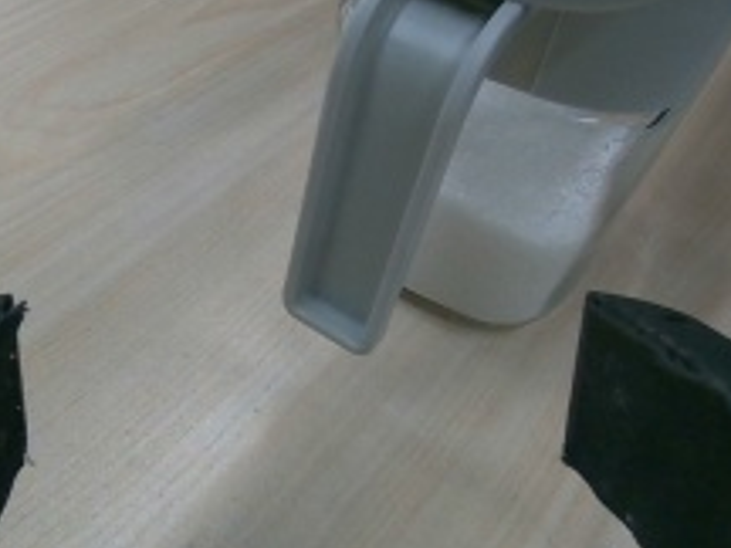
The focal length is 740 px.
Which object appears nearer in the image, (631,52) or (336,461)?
(631,52)

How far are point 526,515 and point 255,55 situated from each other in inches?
6.86

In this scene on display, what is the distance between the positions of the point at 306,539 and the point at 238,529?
1.4 centimetres

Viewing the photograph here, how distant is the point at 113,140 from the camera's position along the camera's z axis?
21.5 centimetres

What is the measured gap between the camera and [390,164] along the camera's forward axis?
0.129 meters

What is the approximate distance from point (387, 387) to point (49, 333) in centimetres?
8.2

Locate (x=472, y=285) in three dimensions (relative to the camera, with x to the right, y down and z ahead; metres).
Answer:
(0.025, 0.003, 0.182)

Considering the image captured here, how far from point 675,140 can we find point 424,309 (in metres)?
0.124

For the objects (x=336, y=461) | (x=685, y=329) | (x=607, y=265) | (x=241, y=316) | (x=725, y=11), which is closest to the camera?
(x=685, y=329)

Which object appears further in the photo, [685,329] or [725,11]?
[725,11]

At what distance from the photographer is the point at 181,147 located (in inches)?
8.63

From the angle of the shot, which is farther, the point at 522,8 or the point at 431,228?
the point at 431,228

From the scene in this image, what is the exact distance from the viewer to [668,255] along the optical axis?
0.742ft

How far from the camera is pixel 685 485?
0.084m

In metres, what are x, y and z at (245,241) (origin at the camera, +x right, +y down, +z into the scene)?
(-0.033, -0.009, 0.199)

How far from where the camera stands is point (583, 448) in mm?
101

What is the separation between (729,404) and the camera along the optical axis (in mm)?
77

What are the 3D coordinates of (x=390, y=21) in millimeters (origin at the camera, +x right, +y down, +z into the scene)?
(4, -40, 119)

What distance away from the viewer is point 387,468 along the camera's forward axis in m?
0.164

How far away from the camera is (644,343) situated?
89mm

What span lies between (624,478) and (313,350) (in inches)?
3.84

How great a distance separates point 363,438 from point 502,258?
0.169ft

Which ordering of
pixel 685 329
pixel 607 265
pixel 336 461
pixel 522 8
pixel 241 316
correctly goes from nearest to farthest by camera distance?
pixel 685 329
pixel 522 8
pixel 336 461
pixel 241 316
pixel 607 265
